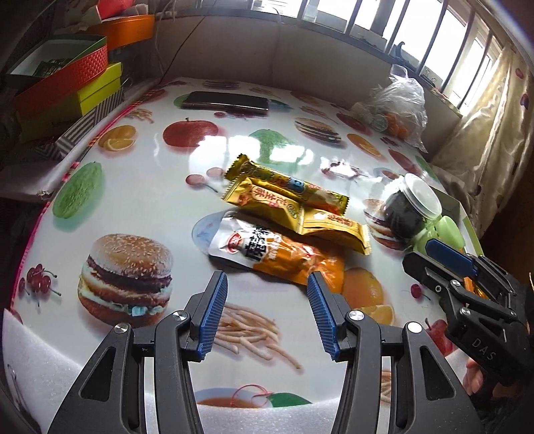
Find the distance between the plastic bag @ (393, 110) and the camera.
39.5 cm

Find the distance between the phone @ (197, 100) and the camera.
32.1 cm

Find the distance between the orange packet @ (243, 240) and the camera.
17.2 cm

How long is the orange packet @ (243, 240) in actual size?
12.2 cm

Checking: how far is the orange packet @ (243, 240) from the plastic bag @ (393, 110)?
51.9 cm

